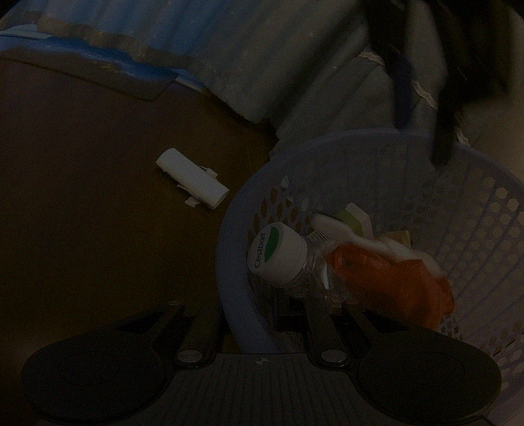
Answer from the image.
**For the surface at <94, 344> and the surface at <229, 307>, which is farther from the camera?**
surface at <229, 307>

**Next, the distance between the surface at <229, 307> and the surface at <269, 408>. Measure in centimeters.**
5.6

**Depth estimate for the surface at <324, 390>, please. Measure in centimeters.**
5.1

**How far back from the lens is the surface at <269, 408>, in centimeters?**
4.7

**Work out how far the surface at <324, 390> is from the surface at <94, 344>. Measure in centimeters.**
6.4

